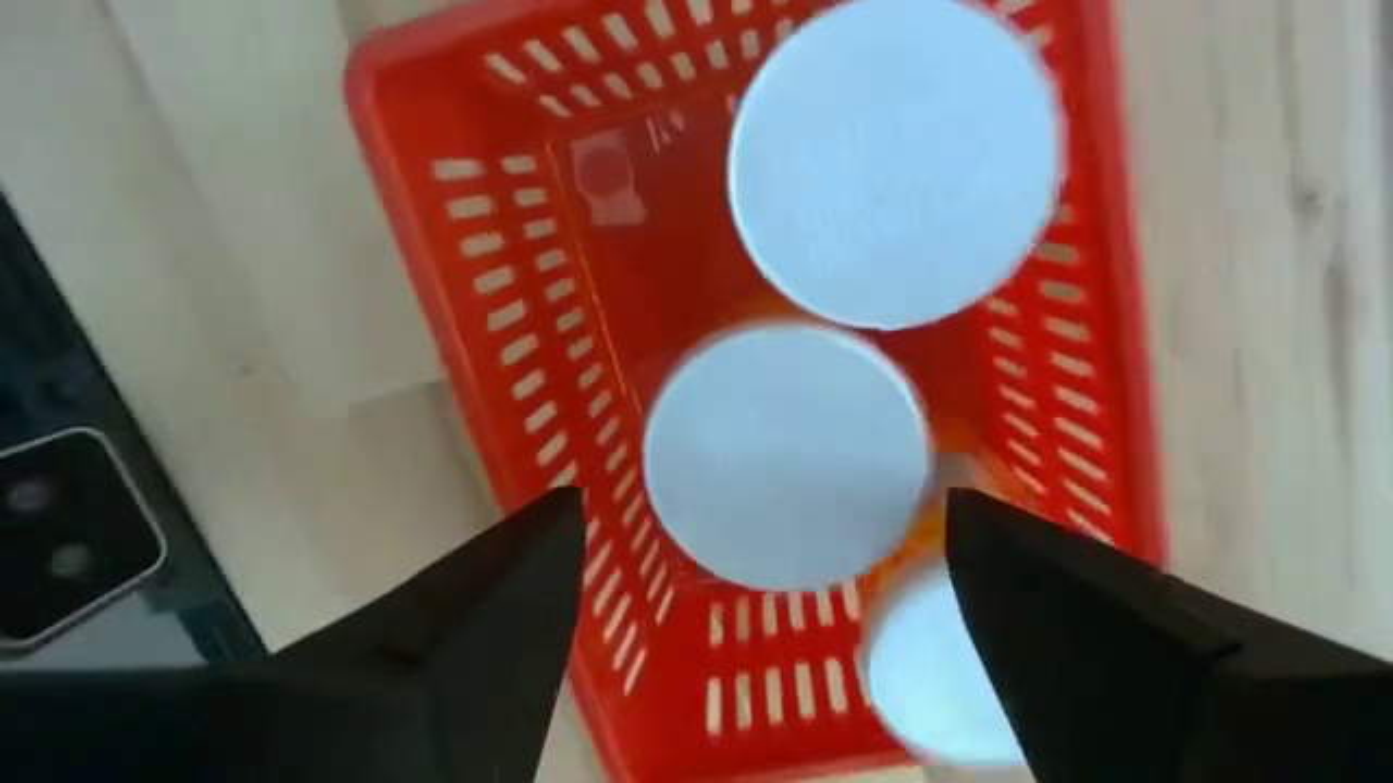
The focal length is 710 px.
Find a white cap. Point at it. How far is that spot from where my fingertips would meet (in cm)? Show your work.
Where the fingertips would meet: at (773, 514), depth ≈ 10.9 cm
White cap: at (897, 148), depth ≈ 9.6 cm
Ahead = object depth − fingertip depth = 9.6 − 10.9 = -1.3 cm
Right of the fingertips ≈ 1.6 cm
Down from the fingertips ≈ -5.2 cm
Straight-line distance = √(ahead² + right² + down²) = √((-1.3)² + 1.6² + (-5.2)²) = 5.6 cm
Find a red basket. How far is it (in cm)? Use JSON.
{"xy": [545, 107], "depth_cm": 14.6}
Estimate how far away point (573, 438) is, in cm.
14.9
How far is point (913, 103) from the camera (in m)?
0.095
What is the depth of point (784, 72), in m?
0.094
